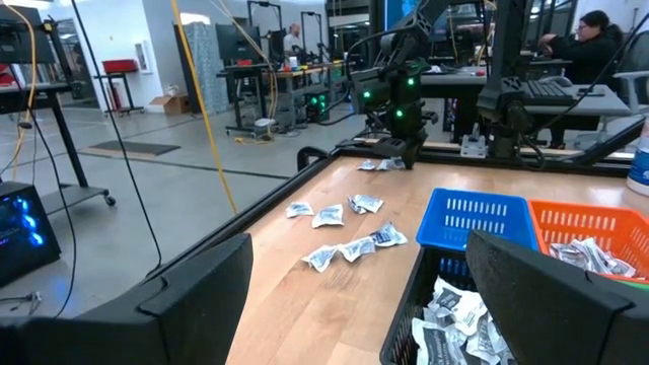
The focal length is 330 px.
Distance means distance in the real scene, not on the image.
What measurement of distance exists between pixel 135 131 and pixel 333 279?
4.403 m

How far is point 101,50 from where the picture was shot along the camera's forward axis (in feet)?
14.386

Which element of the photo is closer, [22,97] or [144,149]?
[22,97]

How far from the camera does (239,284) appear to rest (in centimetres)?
9.4

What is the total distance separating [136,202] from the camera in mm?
2364

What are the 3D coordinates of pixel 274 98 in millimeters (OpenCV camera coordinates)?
(-623, -1022, 3853)

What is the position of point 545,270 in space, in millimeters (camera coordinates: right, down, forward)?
(49, 19, 74)

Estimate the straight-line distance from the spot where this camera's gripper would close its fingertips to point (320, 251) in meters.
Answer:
0.336

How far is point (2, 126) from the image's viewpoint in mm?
3983

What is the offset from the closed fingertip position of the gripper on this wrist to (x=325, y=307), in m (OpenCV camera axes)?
(-0.013, 0.110, 0.238)

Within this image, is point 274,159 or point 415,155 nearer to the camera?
point 415,155

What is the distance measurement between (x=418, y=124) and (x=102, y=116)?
17.226 ft

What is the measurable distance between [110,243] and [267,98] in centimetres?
264.8

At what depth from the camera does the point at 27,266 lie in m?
1.682

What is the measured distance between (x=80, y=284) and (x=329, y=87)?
132.41 inches

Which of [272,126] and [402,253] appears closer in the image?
[402,253]

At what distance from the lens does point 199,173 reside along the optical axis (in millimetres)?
2761

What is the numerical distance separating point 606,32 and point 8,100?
388.6 centimetres

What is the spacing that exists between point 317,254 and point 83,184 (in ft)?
8.658

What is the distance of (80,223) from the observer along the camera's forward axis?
2102 millimetres

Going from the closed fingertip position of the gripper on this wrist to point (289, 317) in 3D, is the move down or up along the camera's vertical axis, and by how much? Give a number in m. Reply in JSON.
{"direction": "down", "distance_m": 0.116}

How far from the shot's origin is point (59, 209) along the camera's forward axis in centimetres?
208.5

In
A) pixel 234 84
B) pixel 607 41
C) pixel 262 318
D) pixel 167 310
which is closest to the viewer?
pixel 167 310

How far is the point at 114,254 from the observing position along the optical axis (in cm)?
174.8

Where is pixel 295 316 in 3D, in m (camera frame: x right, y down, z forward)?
(-0.033, 0.135, 0.337)

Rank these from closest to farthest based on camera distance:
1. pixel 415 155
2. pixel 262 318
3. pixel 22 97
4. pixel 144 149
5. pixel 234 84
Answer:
pixel 262 318, pixel 415 155, pixel 22 97, pixel 144 149, pixel 234 84

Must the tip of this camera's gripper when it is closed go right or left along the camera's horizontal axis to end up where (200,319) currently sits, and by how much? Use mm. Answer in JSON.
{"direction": "left", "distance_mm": 38}
